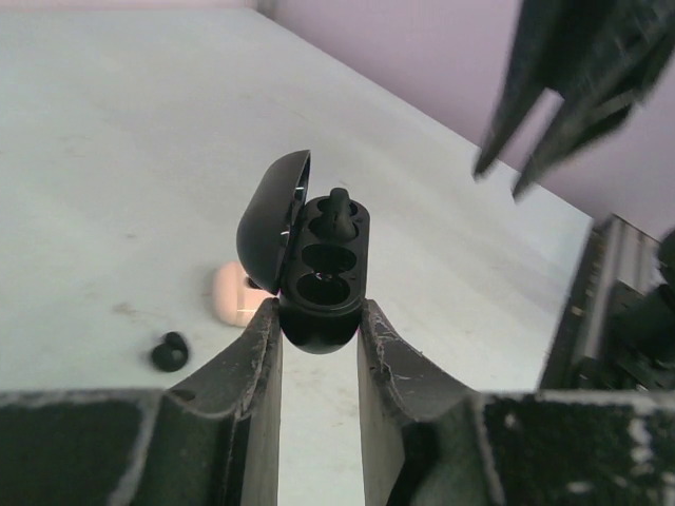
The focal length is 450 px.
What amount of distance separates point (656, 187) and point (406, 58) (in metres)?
0.438

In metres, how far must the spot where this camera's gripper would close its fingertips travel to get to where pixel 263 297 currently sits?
0.177

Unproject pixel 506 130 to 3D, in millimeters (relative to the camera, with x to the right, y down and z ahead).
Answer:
(87, -63, 234)

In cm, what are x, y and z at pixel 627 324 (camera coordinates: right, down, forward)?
(29.0, 7.1, 45.3)

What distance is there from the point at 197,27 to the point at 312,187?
393mm

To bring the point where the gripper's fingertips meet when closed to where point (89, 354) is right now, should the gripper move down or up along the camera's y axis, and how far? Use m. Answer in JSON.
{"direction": "down", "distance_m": 0.043}

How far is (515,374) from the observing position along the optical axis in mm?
384

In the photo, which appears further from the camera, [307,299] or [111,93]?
[111,93]

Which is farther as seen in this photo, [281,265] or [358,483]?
[358,483]

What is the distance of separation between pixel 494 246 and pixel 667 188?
13.49 inches

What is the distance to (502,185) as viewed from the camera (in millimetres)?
655

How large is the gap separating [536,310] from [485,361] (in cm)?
11.6

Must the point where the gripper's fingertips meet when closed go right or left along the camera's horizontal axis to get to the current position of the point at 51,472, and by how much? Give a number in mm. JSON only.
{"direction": "left", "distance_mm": 16}

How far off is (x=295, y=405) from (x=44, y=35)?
0.522 metres

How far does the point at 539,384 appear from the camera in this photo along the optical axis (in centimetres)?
39.1

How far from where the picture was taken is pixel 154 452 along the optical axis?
40mm

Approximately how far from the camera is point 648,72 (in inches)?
8.47

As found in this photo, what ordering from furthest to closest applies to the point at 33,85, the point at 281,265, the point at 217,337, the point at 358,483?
the point at 33,85
the point at 217,337
the point at 358,483
the point at 281,265

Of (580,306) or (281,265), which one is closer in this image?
(281,265)

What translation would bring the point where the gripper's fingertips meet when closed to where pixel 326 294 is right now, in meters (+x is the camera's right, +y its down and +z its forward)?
(0.001, -0.006, -0.021)

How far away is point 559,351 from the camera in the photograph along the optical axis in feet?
1.429

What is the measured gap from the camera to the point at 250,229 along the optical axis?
121 mm

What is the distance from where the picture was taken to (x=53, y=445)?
0.032 metres

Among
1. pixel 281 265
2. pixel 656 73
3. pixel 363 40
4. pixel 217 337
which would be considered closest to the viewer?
pixel 281 265

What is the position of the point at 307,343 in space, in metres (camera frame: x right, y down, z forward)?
(-0.008, 0.024, 0.122)

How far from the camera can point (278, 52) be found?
734 millimetres

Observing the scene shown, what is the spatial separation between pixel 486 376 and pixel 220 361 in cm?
32.2
